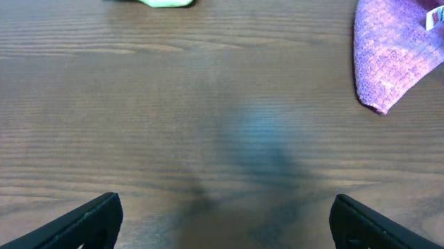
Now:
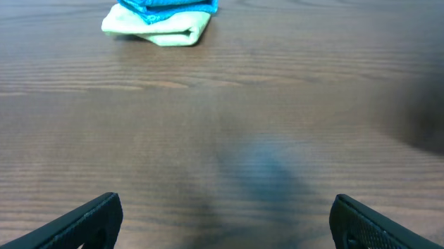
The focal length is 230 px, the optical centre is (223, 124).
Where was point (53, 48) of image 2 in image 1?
[35, 10]
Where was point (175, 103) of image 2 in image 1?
[169, 66]
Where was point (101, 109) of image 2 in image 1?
[91, 73]
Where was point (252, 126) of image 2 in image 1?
[252, 90]
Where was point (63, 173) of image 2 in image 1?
[53, 139]
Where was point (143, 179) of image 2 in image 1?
[137, 144]
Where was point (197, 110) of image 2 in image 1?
[193, 73]
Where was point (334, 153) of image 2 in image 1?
[337, 118]
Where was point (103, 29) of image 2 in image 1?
out of view
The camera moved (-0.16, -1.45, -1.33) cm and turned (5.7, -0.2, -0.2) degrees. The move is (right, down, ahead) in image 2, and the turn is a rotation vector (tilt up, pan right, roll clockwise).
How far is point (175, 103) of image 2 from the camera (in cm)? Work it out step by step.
Match in image 1: (169, 66)
Lens distortion: small
Corrected for the turn = (169, 66) rotated by (-5.7, 0.2, 0.2) degrees = (171, 90)
Disparity in y = 90 − 103 = -13 px
Pixels from centre = 90 − 124 = -34 px
Depth = (focal length × move down − pixels from centre × move ahead) / disparity = (230 × (-1.45) − (-34) × (-1.33)) / (-13) = (-333.5 − 45.22) / (-13) = -378.72 / (-13) = 29.1 cm
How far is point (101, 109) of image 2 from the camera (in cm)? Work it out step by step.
Match in image 1: (91, 73)
Lens distortion: small
Corrected for the turn = (91, 73) rotated by (-5.7, 0.2, 0.2) degrees = (94, 96)
Disparity in y = 96 − 109 = -13 px
Pixels from centre = 96 − 124 = -28 px
Depth = (focal length × move down − pixels from centre × move ahead) / disparity = (230 × (-1.45) − (-28) × (-1.33)) / (-13) = (-333.5 − 37.24) / (-13) = -370.74 / (-13) = 28.5 cm
